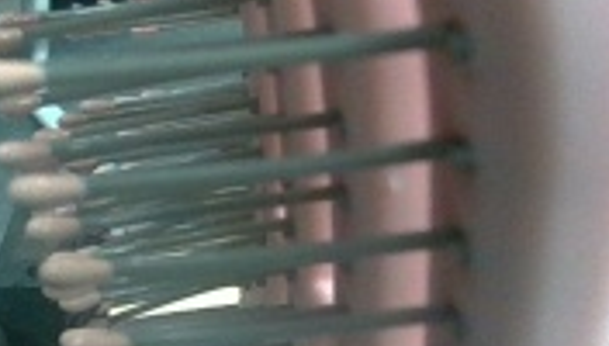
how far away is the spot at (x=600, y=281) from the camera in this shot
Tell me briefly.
About 5.5 centimetres.
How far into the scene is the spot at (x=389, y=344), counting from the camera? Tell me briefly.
The camera is 6.2 centimetres from the spot at (x=389, y=344).
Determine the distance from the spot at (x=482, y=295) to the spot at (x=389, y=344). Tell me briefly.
I get 0.9 centimetres.
